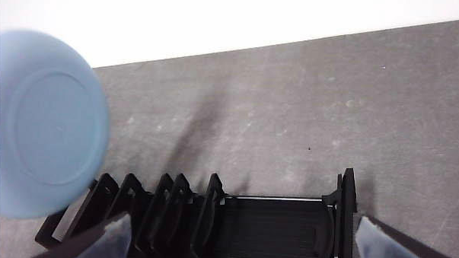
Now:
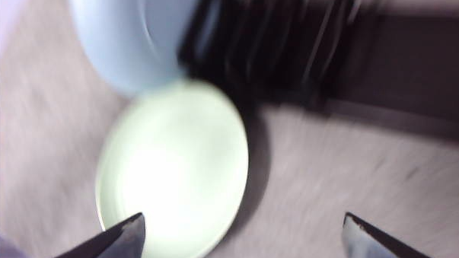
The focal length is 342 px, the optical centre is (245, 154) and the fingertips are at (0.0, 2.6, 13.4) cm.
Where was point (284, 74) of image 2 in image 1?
[177, 251]
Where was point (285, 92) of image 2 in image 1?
out of view
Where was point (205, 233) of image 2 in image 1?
out of view
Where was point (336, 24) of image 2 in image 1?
[210, 212]
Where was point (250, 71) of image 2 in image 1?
[153, 248]
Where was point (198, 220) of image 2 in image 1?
out of view
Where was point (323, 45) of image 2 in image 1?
[201, 229]
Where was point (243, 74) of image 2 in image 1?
[146, 252]
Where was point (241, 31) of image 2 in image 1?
[146, 220]
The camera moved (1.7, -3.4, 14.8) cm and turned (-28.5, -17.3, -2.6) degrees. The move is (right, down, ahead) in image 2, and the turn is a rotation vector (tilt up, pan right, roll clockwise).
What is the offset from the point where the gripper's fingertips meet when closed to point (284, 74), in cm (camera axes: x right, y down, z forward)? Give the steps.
Match in image 1: (177, 251)
Lens distortion: small
With the camera's turn undone = (177, 251) rotated by (28.5, 17.3, 2.6) degrees = (283, 75)
Parallax in x = 283 - 284 = -1 px, too small to triangulate
Depth ≈ 32.7 cm
Right of the camera = (x - centre x) · depth / focal length = (284 - 245) · 32.7 / 342 = 3.7 cm
Down from the camera = (y - centre y) · depth / focal length = (74 - 154) · 32.7 / 342 = -7.6 cm
From the fingertips = (right, down, depth) - fingertips = (3.7, -7.6, 32.7) - (0.0, 2.6, 13.4) = (3.7, -10.2, 19.3) cm
Between the fingers? no
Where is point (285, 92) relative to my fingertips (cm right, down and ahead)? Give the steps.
Match in image 1: out of view, so can't triangulate
Depth ≈ 32.2 cm
Right of the camera = (x - centre x) · depth / focal length = (285 - 245) · 32.2 / 342 = 3.8 cm
Down from the camera = (y - centre y) · depth / focal length = (92 - 154) · 32.2 / 342 = -5.8 cm
From the fingertips = (right, down, depth) - fingertips = (3.8, -5.8, 32.2) - (0.0, 2.6, 13.4) = (3.8, -8.4, 18.8) cm
Between the fingers? no
